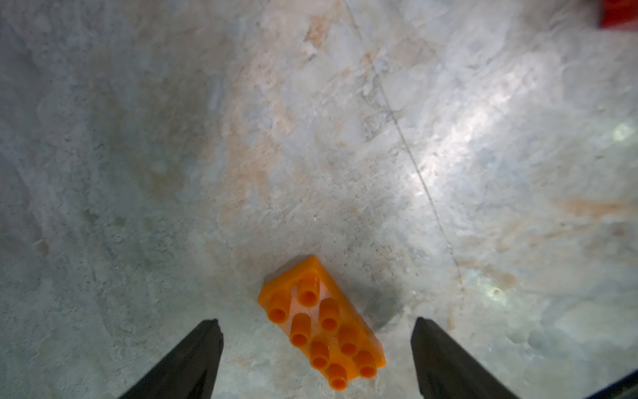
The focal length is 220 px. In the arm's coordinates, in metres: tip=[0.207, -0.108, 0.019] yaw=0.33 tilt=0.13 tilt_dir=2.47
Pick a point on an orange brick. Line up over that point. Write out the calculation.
Orange brick: pixel (321, 321)
Where the gripper would land: (315, 322)
Gap right in the picture ≈ 0.002 m
Gap up in the picture ≈ 0.003 m
Picture right, in the arm's axes = (cos(yaw), sin(yaw)) = (cos(0.33), sin(0.33)) = (0.946, 0.324)
Picture up, in the arm's axes = (-sin(yaw), cos(yaw)) = (-0.324, 0.946)
Move = gap right × picture right + gap up × picture up = 0.002 × (0.946, 0.324) + 0.003 × (-0.324, 0.946) = (0.001, 0.003) m
New position = tip + move = (0.207, -0.108) + (0.001, 0.003) = (0.208, -0.105) m
Distance to move = √(0.001² + 0.003²) = 0.003 m
Lined up before the move (within 0.02 m)? 0.003 < 0.02, so yes
